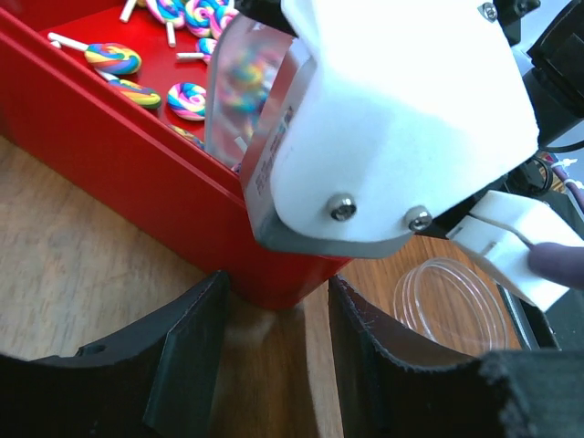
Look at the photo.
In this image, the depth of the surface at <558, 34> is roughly 26.9 cm.
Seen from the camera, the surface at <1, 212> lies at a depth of 13.1 cm.
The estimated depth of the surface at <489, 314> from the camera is 22.1 cm.
